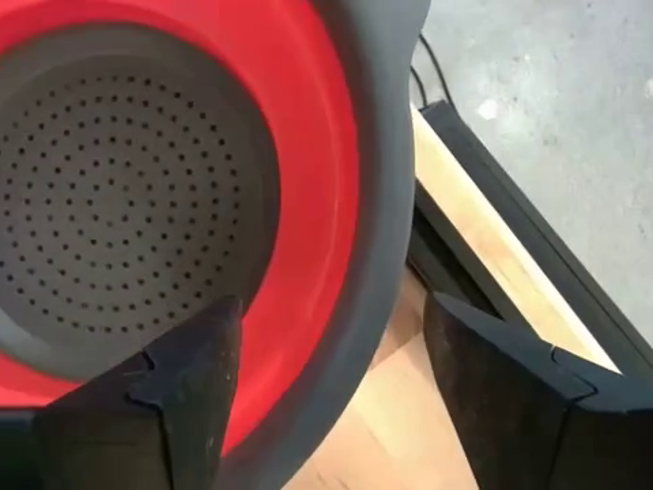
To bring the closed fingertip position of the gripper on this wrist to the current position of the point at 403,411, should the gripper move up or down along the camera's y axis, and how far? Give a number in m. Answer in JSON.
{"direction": "down", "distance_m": 0.048}

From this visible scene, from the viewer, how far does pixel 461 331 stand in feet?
0.289

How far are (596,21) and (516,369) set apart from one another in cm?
104.6

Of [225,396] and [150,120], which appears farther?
[150,120]

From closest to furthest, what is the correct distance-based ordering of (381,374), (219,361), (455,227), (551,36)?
(219,361)
(455,227)
(381,374)
(551,36)

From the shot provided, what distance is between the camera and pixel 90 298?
160 millimetres

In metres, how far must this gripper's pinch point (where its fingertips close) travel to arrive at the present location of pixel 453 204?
0.062

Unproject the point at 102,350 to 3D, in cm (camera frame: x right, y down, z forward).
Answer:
(-8.2, 3.9, 15.8)

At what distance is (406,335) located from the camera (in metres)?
0.175

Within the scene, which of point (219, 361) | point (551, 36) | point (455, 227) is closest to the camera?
point (219, 361)

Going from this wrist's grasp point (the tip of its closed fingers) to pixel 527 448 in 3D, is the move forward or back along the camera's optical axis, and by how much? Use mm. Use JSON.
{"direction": "back", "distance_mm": 40}

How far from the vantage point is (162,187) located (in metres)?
0.159

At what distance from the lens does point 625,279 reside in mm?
877

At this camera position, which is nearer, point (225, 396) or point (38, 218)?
point (225, 396)

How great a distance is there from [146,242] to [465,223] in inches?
4.43

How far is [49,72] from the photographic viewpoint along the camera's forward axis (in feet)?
0.510

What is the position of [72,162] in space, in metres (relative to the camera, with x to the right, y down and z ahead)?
(-0.094, -0.030, 0.157)

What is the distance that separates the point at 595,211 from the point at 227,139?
0.904 metres

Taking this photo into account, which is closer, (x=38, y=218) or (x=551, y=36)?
(x=38, y=218)

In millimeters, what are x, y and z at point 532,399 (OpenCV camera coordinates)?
(31, 23, 68)

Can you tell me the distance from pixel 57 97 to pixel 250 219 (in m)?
0.084

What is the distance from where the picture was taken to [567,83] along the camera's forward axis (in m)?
0.871

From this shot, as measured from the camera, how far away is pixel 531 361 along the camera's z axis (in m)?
0.072

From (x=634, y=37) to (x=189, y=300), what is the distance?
1.054 metres

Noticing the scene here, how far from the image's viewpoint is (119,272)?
0.160m

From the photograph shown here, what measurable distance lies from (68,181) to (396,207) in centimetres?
12.4

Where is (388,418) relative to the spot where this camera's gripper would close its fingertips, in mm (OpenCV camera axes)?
(20, 51, 67)
